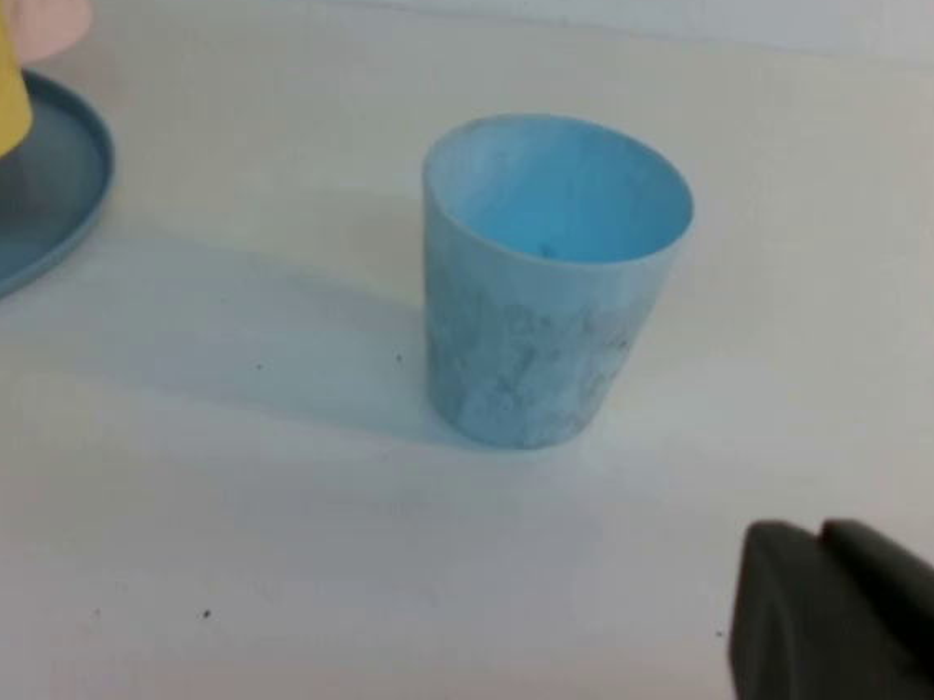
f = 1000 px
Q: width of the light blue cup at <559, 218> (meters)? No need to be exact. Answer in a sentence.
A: The physical width of the light blue cup at <559, 218> comes out to 0.07 m.
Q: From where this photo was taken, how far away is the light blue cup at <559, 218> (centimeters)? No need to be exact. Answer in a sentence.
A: Measured from the camera, the light blue cup at <559, 218> is 34 cm away.
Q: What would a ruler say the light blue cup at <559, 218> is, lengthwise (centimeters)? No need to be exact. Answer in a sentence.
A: At its longest, the light blue cup at <559, 218> measures roughly 11 cm.
